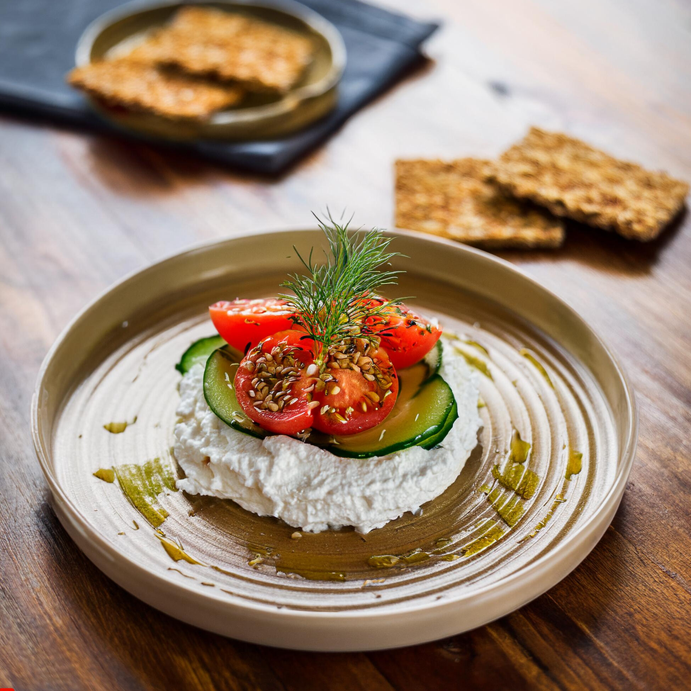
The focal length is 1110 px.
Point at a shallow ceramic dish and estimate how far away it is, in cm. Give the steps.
Position in the image: (343, 566)
Edge pixels: (36, 445), (629, 466)
Size in the image = √((629 − 36)² + (466 − 445)²) = 593 px
Actual size ≈ 20.5 cm
Distance = focal length × actual size ÷ size in the image = 1110 × 20.5 ÷ 593 = 38.4 cm
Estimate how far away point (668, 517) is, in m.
0.387
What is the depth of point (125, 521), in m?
0.371
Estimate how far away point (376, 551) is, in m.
0.363
